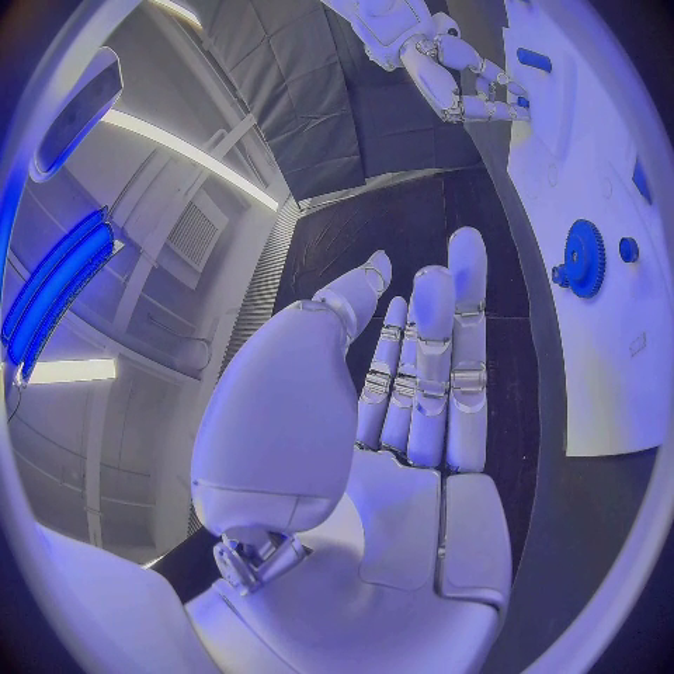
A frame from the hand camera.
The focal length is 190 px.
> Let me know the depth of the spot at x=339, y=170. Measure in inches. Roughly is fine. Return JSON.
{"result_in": 41}
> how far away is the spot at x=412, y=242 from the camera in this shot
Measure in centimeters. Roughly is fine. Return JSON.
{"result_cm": 82}
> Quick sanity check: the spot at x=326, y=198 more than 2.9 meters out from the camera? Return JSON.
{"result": false}
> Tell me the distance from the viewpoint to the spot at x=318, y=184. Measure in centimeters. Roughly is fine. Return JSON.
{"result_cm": 114}
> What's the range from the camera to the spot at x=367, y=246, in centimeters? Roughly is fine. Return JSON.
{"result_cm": 94}
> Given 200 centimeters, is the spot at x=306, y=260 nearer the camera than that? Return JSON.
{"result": true}
